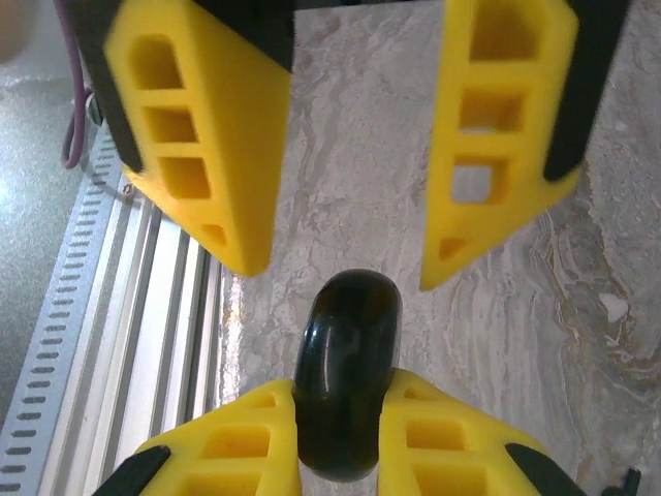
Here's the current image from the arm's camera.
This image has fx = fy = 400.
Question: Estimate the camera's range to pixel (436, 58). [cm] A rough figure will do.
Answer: 42

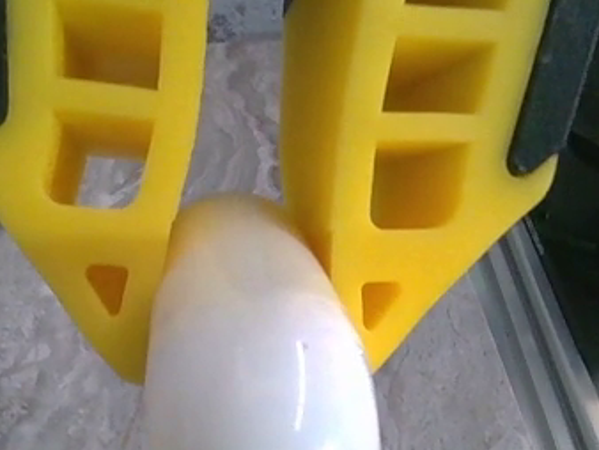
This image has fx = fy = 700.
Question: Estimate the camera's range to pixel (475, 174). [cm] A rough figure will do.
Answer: 8

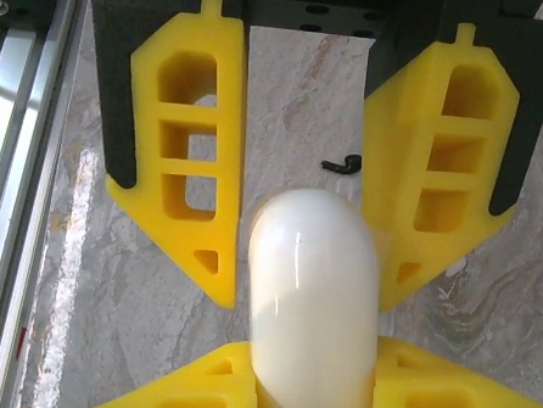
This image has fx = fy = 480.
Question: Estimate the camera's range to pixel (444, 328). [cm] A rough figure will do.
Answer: 33

